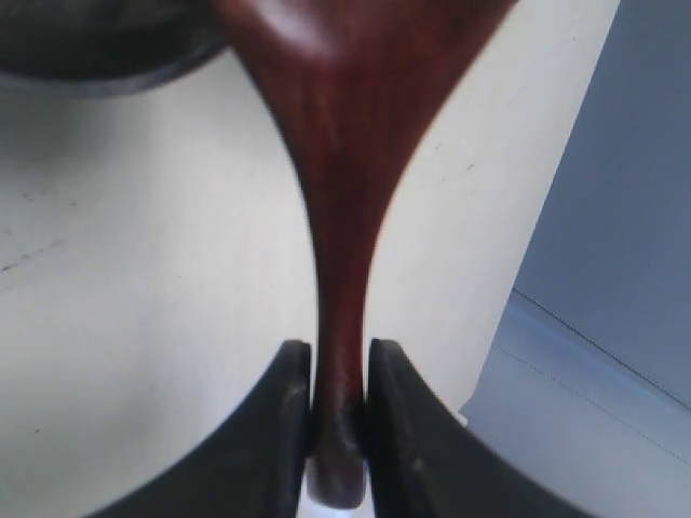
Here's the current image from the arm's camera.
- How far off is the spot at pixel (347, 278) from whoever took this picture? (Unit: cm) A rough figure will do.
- 9 cm.
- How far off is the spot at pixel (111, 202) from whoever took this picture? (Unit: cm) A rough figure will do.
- 16 cm.
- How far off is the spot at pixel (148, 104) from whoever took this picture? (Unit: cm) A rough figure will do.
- 16 cm.
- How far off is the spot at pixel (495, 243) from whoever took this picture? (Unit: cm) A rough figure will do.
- 46 cm.
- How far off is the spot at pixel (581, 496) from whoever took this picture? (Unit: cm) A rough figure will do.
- 87 cm.
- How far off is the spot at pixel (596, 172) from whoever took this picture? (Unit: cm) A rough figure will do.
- 74 cm.
